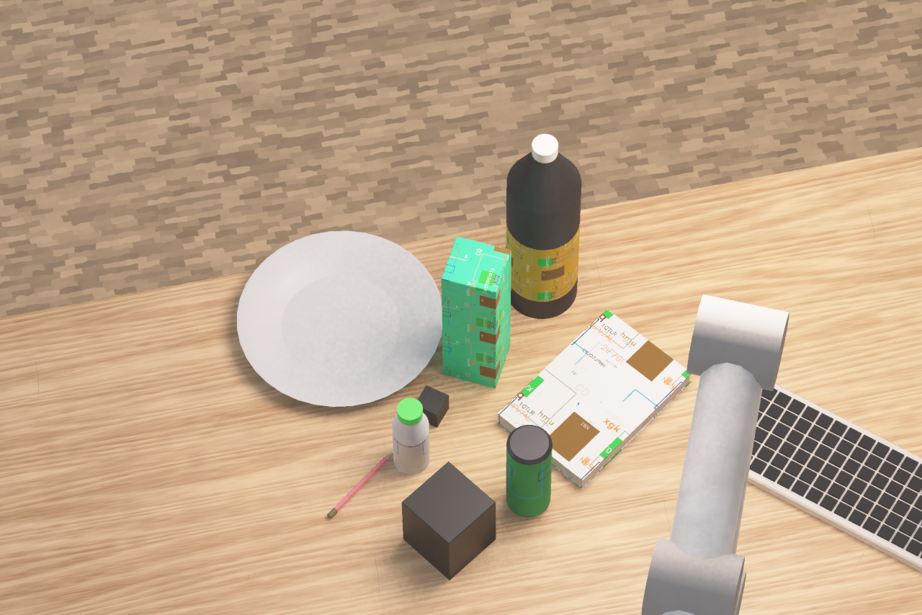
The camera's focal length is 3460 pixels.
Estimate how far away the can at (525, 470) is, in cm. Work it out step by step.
True size: about 5.2 cm
Opposite edges: (506, 470), (551, 471)
Apparent size = sqrt((551 - 506)^2 + (471 - 470)^2) = 45 px
Distance = focal length * true size / apparent size = 3460 * 5.2 / 45 = 399.8 cm
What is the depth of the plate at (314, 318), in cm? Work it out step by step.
True size: about 24.9 cm
Opposite edges: (237, 322), (442, 314)
Apparent size = sqrt((442 - 237)^2 + (322 - 314)^2) = 205 px
Distance = focal length * true size / apparent size = 3460 * 24.9 / 205 = 420.3 cm
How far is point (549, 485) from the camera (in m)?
4.042
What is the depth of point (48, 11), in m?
5.307
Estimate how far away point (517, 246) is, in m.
4.107
